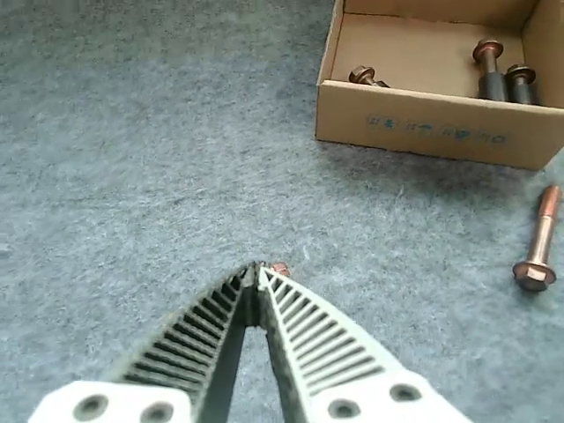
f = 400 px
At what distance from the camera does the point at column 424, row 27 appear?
334 millimeters
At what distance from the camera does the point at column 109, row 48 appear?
354 millimeters
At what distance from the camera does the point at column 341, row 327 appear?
98 millimeters
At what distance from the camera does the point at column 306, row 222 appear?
256 millimeters
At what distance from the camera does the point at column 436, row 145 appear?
265 millimeters
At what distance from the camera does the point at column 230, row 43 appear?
346 millimeters
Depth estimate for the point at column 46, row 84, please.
337 millimeters
